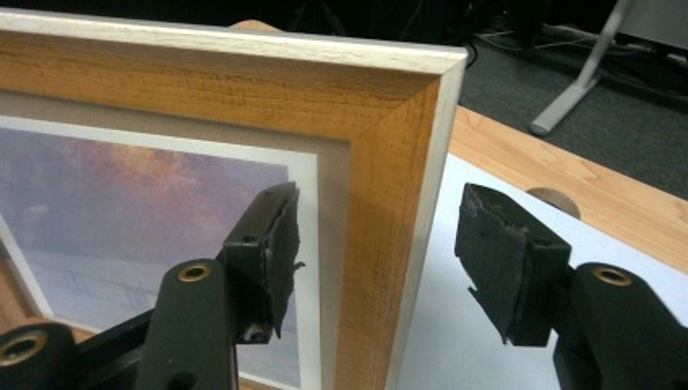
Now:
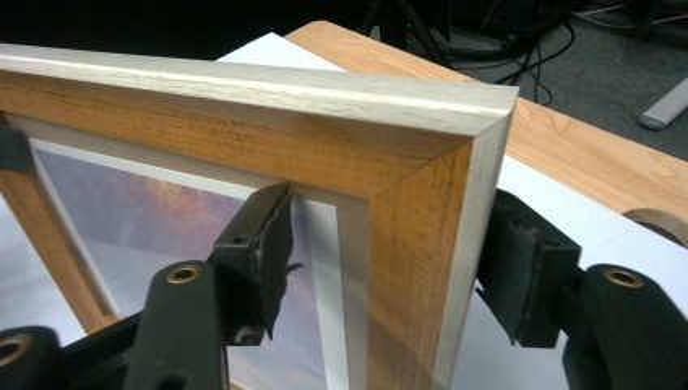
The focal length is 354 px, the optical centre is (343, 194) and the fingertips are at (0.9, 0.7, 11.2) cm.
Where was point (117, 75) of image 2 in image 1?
[104, 29]
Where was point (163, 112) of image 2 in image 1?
[148, 70]
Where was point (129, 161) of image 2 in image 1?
[90, 127]
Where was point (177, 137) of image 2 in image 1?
[161, 95]
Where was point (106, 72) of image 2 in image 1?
[90, 26]
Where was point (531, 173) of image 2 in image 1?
[454, 159]
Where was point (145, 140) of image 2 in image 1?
[120, 101]
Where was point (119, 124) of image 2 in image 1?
[89, 85]
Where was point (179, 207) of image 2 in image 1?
[149, 172]
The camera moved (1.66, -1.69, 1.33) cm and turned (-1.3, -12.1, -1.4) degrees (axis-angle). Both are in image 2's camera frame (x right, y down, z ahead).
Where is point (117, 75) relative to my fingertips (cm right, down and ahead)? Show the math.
Match in image 1: (104, 29)
Lens distortion: small
Corrected for the turn = (104, 29) rotated by (1.3, 12.1, 1.4) degrees = (202, 33)
Parallax in x = 202 - 117 = 85 px
Pixels from centre = 202 - 343 = -141 px
Depth = (focal length * move right - pixels from centre * move ahead) / parallax = (354 * 1.66 - (-141) * 1.33) / 85 = (587.64 - (-187.53)) / 85 = 775.17 / 85 = 9.1 cm
Right of the camera = (x - centre x) * depth / focal length = (117 - 343) * 9.1 / 354 = -5.8 cm
Down from the camera = (y - centre y) * depth / focal length = (75 - 194) * 9.1 / 354 = -3.1 cm
Offset = (right, down, depth) - fingertips = (-5.8, -3.1, 9.1) - (0.9, 0.7, 11.2) = (-6.7, -3.8, -2.1) cm
Is that point where the fingertips would close? no
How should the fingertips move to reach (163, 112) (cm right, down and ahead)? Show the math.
Match in image 1: (148, 70)
Lens distortion: small
Corrected for the turn = (148, 70) rotated by (1.3, 12.1, 1.4) degrees = (238, 68)
Parallax in x = 238 - 163 = 75 px
Pixels from centre = 238 - 343 = -105 px
Depth = (focal length * move right - pixels from centre * move ahead) / parallax = (354 * 1.66 - (-105) * 1.33) / 75 = (587.64 - (-139.65)) / 75 = 727.29 / 75 = 9.7 cm
Right of the camera = (x - centre x) * depth / focal length = (163 - 343) * 9.7 / 354 = -4.9 cm
Down from the camera = (y - centre y) * depth / focal length = (112 - 194) * 9.7 / 354 = -2.2 cm
Offset = (right, down, depth) - fingertips = (-4.9, -2.2, 9.7) - (0.9, 0.7, 11.2) = (-5.8, -2.9, -1.5) cm
Is that point where the fingertips would close? no
